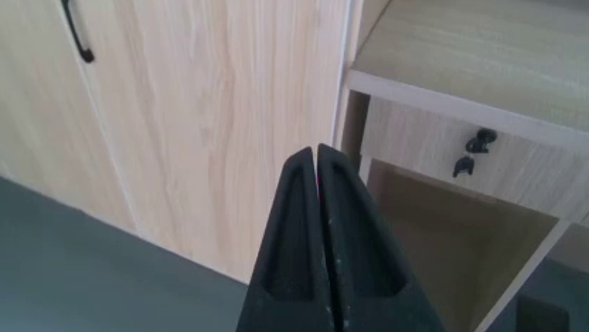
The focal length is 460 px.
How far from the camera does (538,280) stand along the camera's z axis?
3.819ft

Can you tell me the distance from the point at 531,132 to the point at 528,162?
0.056 m

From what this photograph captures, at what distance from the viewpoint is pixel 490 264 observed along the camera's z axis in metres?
0.909

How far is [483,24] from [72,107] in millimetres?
668

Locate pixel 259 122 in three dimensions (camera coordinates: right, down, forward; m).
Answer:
(-0.050, -0.060, 0.666)

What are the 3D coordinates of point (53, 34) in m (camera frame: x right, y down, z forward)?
(-0.369, -0.200, 0.694)

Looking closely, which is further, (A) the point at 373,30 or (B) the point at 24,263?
(B) the point at 24,263

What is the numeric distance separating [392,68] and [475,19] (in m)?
0.169

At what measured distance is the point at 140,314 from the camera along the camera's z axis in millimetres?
976

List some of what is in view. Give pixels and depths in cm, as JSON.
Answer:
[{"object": "key", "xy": [466, 161], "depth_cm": 58.2}]

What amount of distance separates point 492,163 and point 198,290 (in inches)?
27.20

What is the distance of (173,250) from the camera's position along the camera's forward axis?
102.0 centimetres

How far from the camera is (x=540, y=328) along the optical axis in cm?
107.9

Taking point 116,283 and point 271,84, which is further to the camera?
point 116,283

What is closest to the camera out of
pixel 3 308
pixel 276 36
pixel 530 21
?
pixel 276 36

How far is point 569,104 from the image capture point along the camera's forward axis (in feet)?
1.765

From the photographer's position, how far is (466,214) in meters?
1.119

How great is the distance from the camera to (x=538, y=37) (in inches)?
24.44
